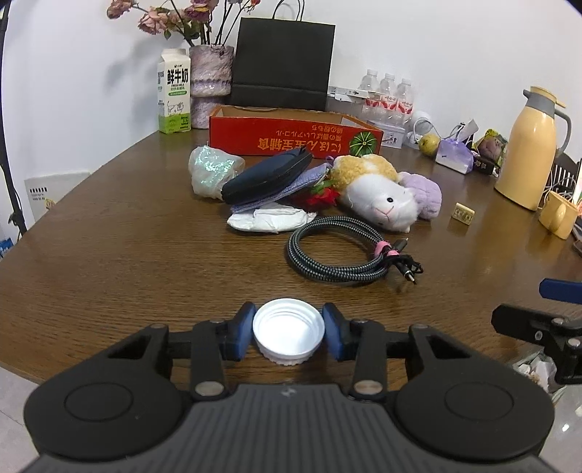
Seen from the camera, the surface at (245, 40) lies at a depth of 56.5 centimetres.
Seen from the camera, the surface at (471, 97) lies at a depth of 76.1 centimetres.
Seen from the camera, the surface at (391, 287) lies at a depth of 21.2 centimetres.
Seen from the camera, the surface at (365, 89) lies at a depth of 74.2 centimetres.
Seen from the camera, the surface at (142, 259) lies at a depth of 20.9 centimetres.
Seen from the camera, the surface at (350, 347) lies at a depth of 10.3 centimetres.
